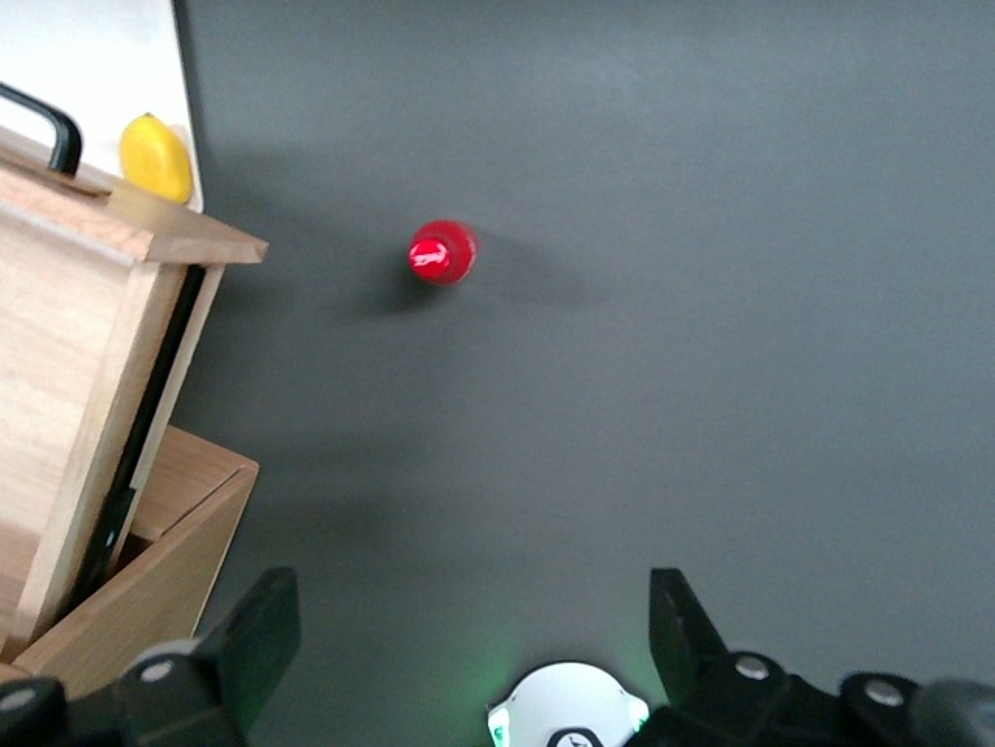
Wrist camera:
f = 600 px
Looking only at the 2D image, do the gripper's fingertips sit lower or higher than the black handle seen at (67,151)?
Lower
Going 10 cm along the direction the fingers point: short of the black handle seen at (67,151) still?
Yes
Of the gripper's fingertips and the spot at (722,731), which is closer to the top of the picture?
The gripper's fingertips
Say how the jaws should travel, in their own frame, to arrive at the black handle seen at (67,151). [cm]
Left 22.6 cm; up 15.0 cm; forward 18.3 cm
